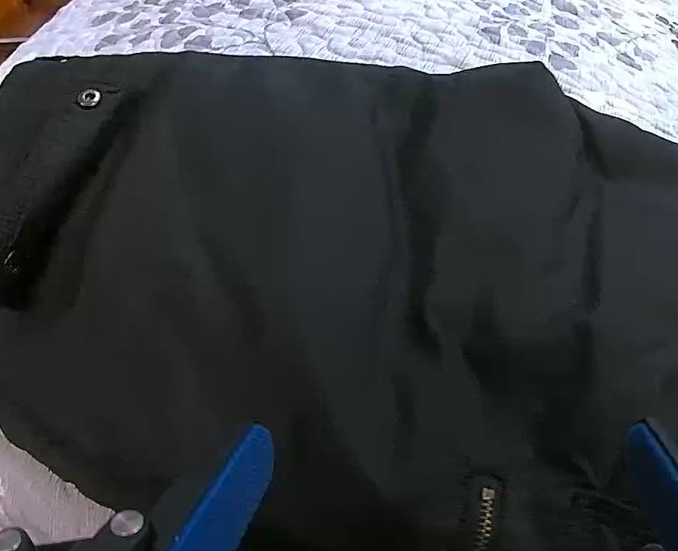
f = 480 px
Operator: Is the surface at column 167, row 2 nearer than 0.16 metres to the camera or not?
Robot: no
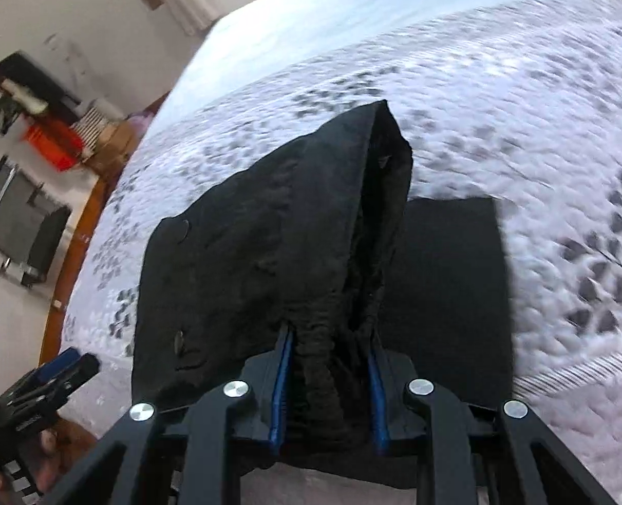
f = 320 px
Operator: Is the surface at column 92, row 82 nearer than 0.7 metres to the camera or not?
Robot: no
